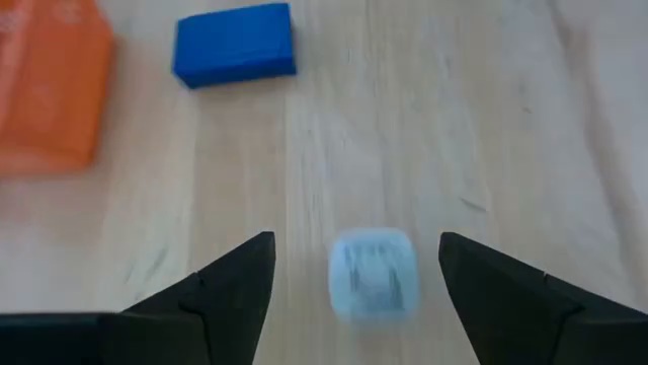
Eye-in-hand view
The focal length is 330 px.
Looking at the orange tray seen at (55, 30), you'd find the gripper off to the right in this shot.
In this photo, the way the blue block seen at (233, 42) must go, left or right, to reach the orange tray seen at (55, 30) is left.
